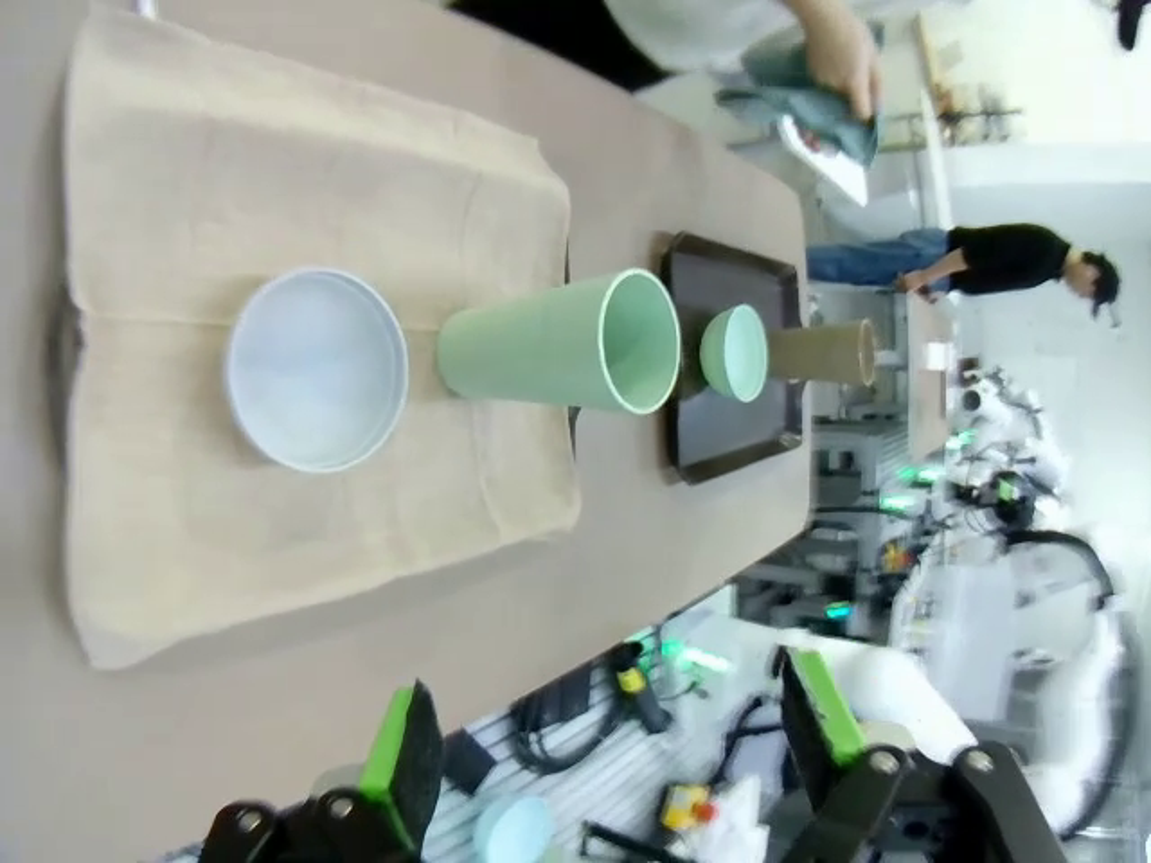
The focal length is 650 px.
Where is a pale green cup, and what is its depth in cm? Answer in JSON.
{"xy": [556, 344], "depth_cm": 39.4}
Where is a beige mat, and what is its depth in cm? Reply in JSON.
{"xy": [180, 180], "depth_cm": 32.0}
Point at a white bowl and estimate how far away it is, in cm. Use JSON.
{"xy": [319, 369], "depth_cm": 39.8}
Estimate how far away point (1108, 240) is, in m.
2.972
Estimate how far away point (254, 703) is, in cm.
39.4
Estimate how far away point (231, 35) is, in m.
0.336
